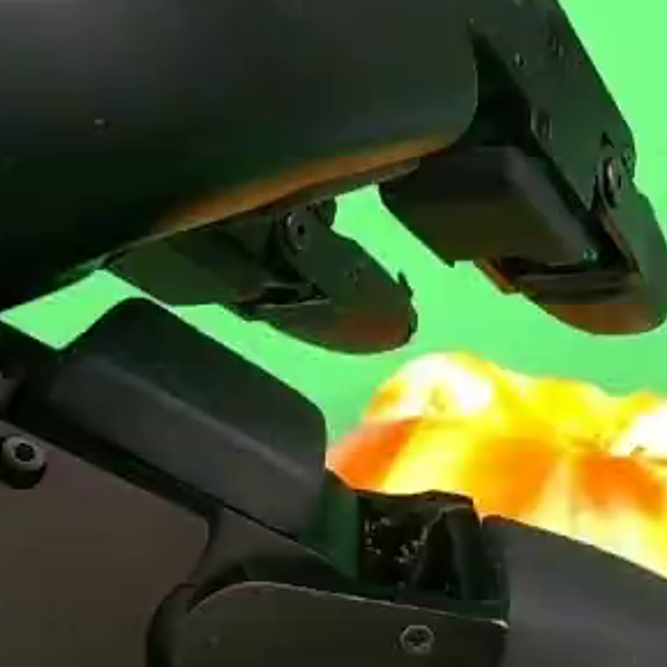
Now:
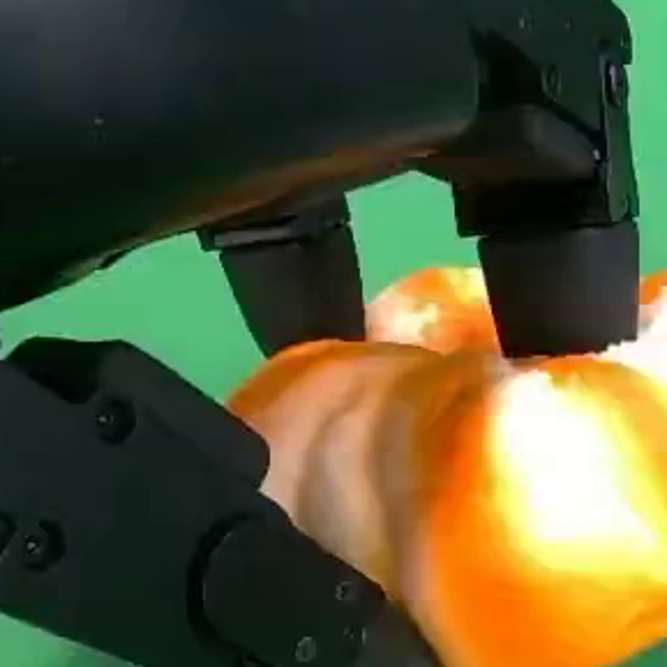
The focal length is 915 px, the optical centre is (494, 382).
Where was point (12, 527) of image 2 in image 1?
on the gripper
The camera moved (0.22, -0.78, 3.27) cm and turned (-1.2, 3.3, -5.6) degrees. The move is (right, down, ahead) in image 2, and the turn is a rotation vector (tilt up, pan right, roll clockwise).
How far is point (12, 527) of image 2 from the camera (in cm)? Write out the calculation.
In image 1: it moves with the camera, so can't triangulate
Depth ≈ 7.4 cm
